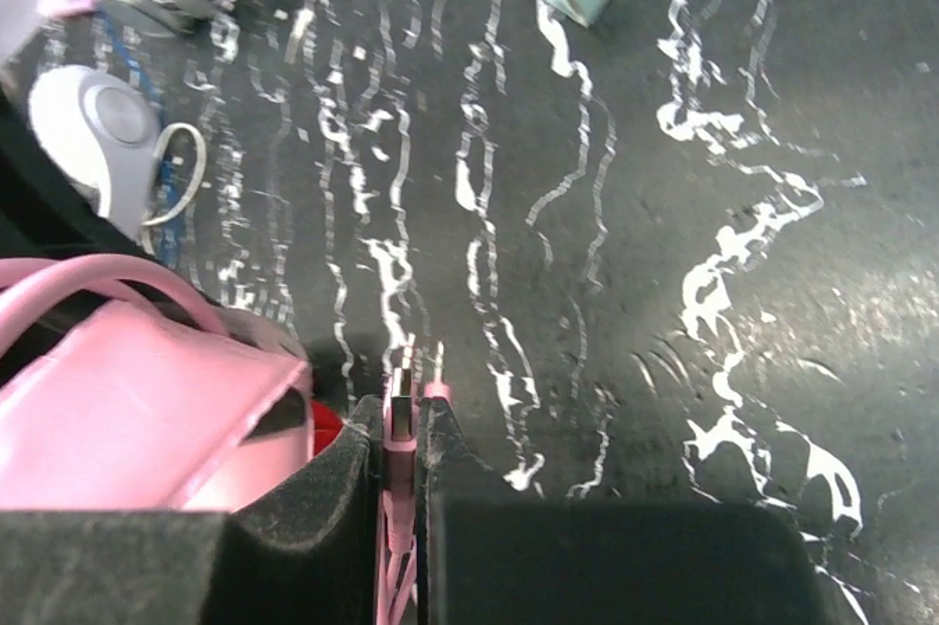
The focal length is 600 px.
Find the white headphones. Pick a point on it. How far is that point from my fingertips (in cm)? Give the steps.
Where the fingertips would meet: at (403, 411), depth ≈ 14.9 cm
White headphones: at (93, 118), depth ≈ 42.2 cm
Forward = object depth − fingertip depth = 42.2 − 14.9 = 27.3 cm
Right of the fingertips ≈ -23.4 cm
Down from the fingertips ≈ -17.4 cm
Distance = √(forward² + right² + down²) = √(27.3² + (-23.4)² + (-17.4)²) = 39.9 cm
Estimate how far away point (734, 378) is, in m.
0.217
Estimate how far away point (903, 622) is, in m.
0.182
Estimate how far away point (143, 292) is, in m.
0.160
